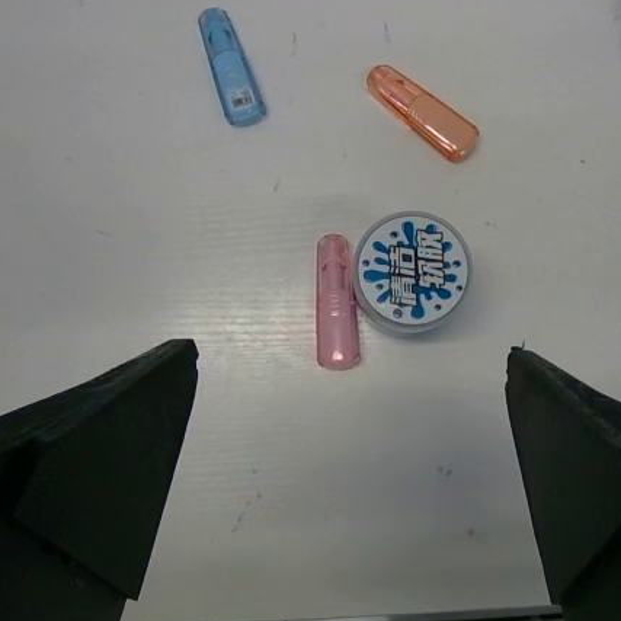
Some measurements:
The forward offset of the orange pen from the gripper's fingertips along the tool axis is 24.3 centimeters.
From the hand's current position, the orange pen is to the right.
